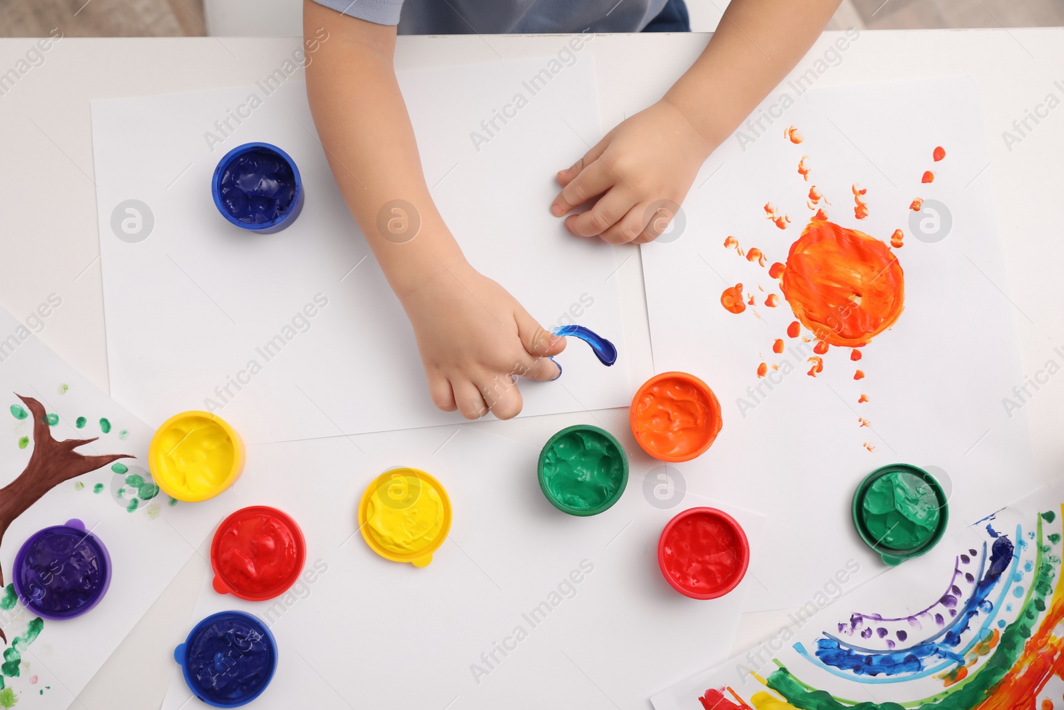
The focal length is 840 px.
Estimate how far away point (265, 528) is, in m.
0.473
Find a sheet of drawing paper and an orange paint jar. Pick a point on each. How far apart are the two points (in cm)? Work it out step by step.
Sheet of drawing paper: at (322, 269), depth ≈ 48.9 cm
Orange paint jar: at (675, 416), depth ≈ 48.2 cm
Difference across the image ≈ 22.0 cm
Depth difference = 48.9 - 48.2 = 0.7 cm
Straight-line distance = sqrt(difference across the image^2 + depth difference^2) = sqrt(22.0^2 + 0.7^2) = 22.0 cm
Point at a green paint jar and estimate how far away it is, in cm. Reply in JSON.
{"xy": [900, 512], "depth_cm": 48.0}
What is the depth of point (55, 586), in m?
0.469
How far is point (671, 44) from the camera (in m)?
0.508
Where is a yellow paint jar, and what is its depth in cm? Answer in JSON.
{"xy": [404, 516], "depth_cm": 47.3}
